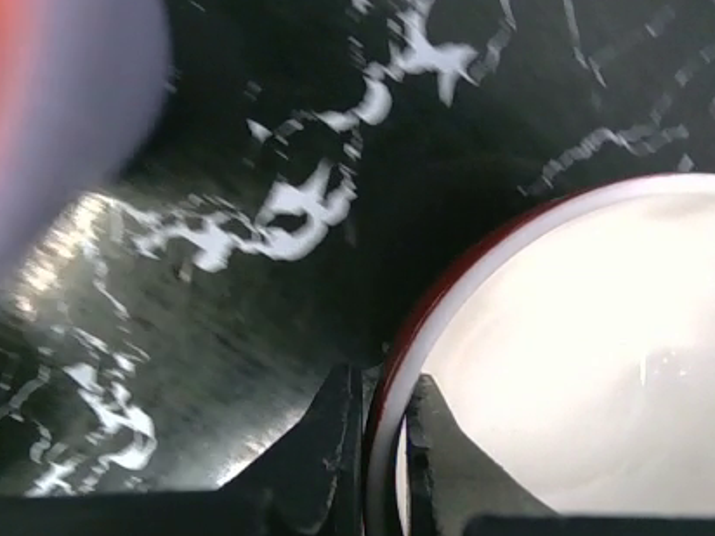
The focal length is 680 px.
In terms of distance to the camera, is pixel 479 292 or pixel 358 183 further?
pixel 358 183

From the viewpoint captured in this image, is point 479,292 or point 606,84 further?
point 606,84

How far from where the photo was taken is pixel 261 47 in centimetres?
16.2

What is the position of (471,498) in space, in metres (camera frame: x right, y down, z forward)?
(0.014, 0.028, 0.079)

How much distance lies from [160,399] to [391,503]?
8.3cm

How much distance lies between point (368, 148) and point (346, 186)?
1.1 centimetres

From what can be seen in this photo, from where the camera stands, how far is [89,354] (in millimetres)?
170

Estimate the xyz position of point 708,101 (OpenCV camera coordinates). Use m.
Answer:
(0.094, -0.045, 0.177)

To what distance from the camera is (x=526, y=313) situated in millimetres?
153

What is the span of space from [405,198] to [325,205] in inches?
0.80

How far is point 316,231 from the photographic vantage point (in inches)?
6.75

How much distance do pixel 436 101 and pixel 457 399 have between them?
0.073m

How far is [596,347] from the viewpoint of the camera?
0.158 meters

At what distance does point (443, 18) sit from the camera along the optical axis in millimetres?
166

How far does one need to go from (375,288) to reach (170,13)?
0.081m

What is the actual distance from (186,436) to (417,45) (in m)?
0.115

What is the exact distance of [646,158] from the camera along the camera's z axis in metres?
0.178

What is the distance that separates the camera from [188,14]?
159 millimetres

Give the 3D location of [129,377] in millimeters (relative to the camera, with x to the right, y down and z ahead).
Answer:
(-57, 28, 172)

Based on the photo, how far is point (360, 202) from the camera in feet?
0.562
